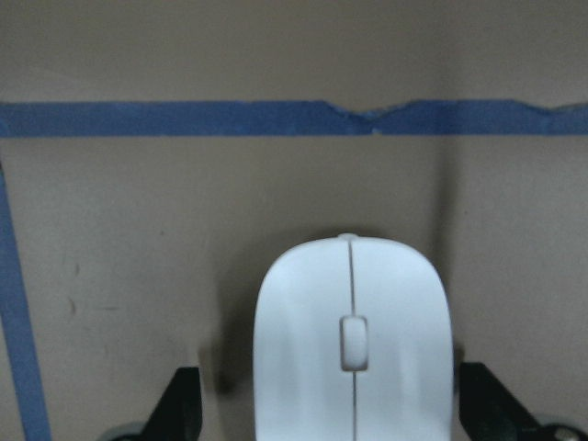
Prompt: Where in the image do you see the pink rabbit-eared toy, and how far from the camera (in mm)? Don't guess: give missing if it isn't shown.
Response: missing

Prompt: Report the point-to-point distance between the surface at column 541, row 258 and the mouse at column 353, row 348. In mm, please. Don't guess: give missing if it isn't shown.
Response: 69 millimetres

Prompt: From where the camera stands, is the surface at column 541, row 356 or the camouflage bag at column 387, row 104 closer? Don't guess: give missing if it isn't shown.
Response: missing

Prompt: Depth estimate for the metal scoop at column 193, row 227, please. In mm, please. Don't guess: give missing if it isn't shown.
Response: missing

